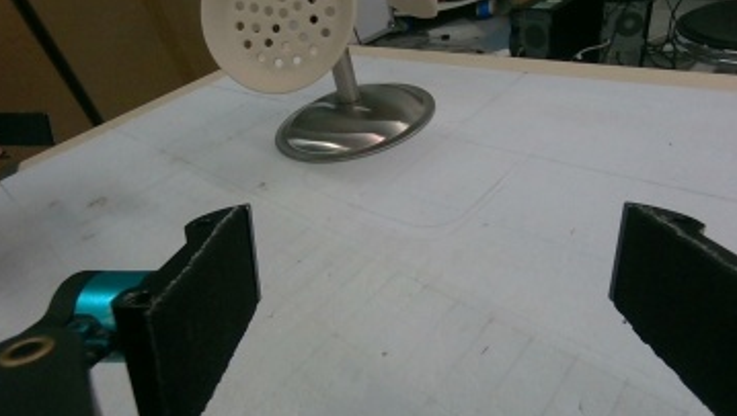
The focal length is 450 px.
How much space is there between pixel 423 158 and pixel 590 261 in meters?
0.145

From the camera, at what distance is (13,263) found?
342 mm

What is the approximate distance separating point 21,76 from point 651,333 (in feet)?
6.546

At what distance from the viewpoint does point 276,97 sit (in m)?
0.500

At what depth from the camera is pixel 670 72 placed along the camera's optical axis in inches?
13.62

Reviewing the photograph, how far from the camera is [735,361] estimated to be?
66mm

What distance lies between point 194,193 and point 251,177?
1.87 inches

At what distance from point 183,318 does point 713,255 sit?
8.5cm

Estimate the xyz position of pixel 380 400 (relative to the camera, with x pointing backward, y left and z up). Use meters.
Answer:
(-0.184, -0.005, -0.080)

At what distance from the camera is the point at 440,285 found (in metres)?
0.227

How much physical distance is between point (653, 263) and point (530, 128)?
0.263 m

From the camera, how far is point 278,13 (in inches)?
12.42

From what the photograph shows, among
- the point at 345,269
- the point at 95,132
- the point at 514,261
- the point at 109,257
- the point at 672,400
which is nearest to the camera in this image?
the point at 672,400

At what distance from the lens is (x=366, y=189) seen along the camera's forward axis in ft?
1.028

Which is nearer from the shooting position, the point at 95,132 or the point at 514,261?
the point at 514,261

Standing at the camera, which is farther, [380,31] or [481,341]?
[380,31]

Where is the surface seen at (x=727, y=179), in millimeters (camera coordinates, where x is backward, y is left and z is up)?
(-238, -200, 16)

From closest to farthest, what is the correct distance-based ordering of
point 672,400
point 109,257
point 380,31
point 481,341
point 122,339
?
1. point 122,339
2. point 672,400
3. point 481,341
4. point 109,257
5. point 380,31

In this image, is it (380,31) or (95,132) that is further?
(380,31)

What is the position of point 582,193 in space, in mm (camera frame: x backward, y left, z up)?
(-257, -126, 8)

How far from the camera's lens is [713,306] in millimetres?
69

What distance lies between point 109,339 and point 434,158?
278 millimetres

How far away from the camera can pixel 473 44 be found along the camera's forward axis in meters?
2.321
